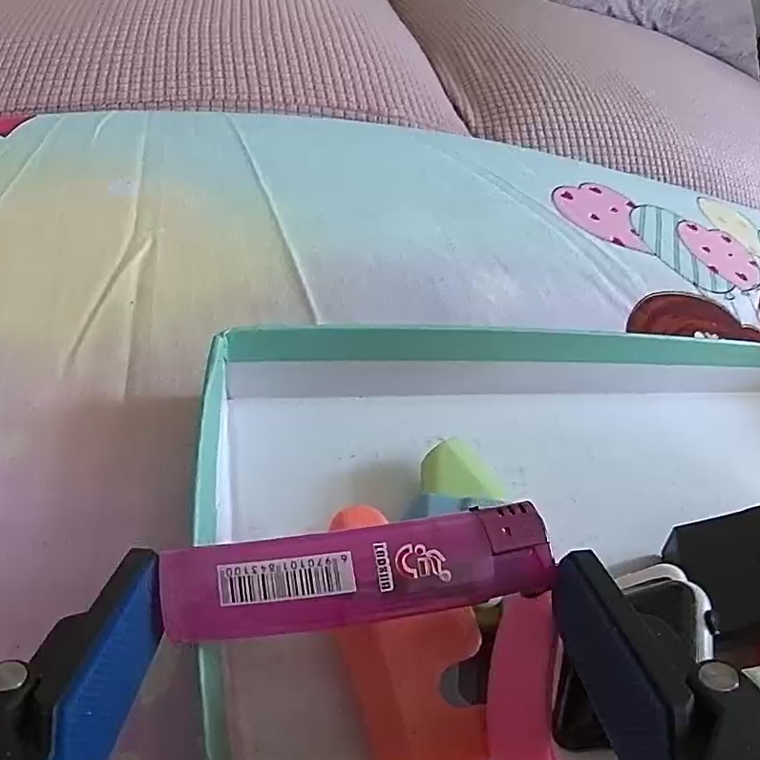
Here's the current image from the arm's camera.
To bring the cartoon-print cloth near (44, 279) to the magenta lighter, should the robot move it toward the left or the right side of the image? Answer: right
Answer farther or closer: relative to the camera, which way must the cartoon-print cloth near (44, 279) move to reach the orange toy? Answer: closer
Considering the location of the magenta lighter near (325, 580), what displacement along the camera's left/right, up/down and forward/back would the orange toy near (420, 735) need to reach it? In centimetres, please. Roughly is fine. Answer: 2 left, 4 up, 0 back
